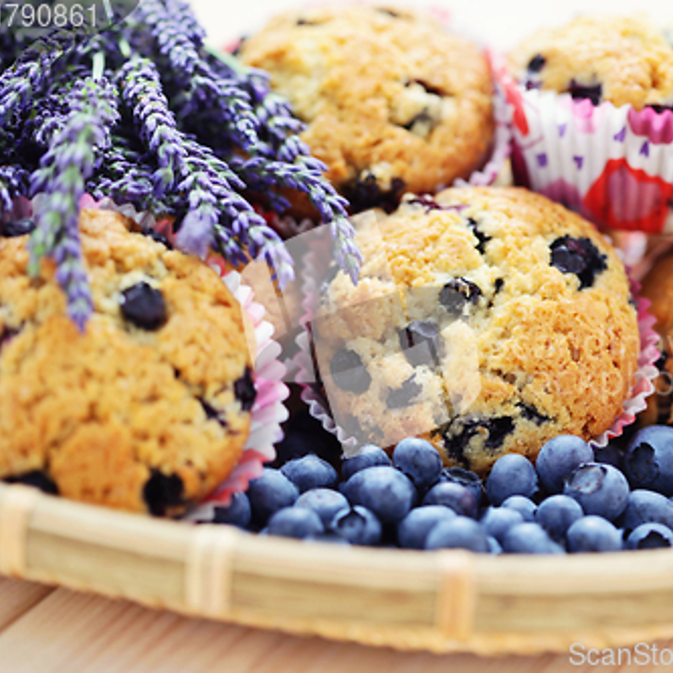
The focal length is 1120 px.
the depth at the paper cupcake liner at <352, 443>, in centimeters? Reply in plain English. The z-distance from the camera to the paper cupcake liner at <352, 443> is 23.6 cm.
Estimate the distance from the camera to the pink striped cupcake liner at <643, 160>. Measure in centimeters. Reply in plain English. Seen from the camera, the pink striped cupcake liner at <643, 160> lies at a depth of 27.2 cm.
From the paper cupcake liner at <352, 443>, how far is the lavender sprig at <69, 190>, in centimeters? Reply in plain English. A string stretched from the paper cupcake liner at <352, 443> to the lavender sprig at <69, 190> would measure 7.9 cm.
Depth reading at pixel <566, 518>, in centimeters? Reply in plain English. The depth of pixel <566, 518> is 20.9 cm.
